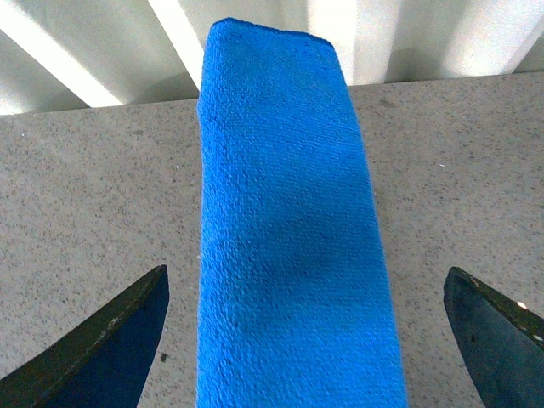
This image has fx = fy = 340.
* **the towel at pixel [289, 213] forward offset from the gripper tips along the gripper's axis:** 67 mm.
